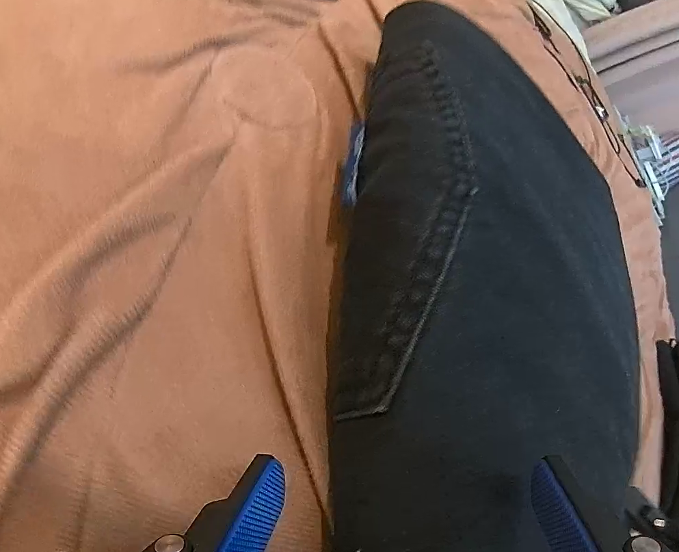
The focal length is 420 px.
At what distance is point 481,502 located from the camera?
96 millimetres

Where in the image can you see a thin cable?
[601, 113]

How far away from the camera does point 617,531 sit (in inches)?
2.30

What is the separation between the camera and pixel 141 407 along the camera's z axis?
97 mm

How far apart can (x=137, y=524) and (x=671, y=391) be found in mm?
582

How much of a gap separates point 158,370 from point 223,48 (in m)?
0.13

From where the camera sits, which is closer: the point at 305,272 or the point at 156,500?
the point at 156,500

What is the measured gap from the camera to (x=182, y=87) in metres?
0.14

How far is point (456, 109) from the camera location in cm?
14.1

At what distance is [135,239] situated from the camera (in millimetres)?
110

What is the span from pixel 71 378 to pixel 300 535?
8.0 centimetres

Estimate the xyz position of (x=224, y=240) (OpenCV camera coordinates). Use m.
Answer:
(-0.036, -0.012, 0.131)

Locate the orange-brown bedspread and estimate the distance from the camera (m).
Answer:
(94, 181), 0.106 m

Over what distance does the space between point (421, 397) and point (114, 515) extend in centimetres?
8.5

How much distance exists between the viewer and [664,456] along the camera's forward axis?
37.0 centimetres

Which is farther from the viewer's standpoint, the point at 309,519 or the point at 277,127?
the point at 277,127

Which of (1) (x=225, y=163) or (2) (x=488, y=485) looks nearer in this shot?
(2) (x=488, y=485)

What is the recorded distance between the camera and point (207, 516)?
76mm

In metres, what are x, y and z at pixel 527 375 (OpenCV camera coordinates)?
(0.059, 0.030, 0.120)
